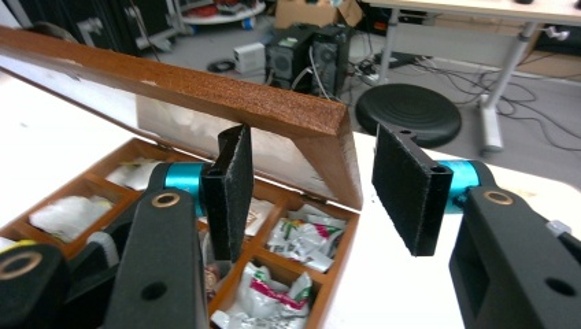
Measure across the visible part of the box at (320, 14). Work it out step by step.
Actual size ~ 70.3 cm
Edges: (276, 14), (362, 14)
Apparent size = 362 - 276 = 86 px
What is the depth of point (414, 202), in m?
0.09
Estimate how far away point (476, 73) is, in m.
2.05
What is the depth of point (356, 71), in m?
2.01
